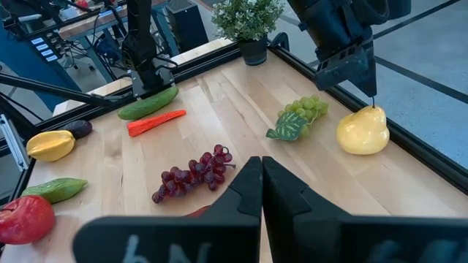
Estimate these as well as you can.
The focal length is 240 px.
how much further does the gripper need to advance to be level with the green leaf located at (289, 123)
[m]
~0.306 m
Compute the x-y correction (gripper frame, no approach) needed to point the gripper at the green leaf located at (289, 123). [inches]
3.6 in to the right / 3.3 in down
